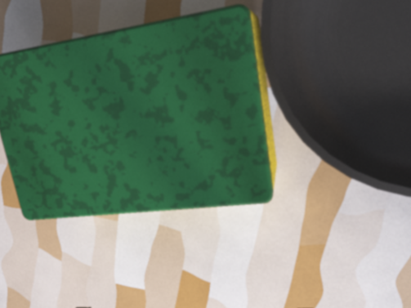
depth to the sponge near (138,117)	12.6 cm.
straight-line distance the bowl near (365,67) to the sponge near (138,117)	8.0 cm.
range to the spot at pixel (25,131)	13.6 cm.
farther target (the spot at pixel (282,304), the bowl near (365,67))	The spot at pixel (282,304).
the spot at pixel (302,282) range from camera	17.1 cm.
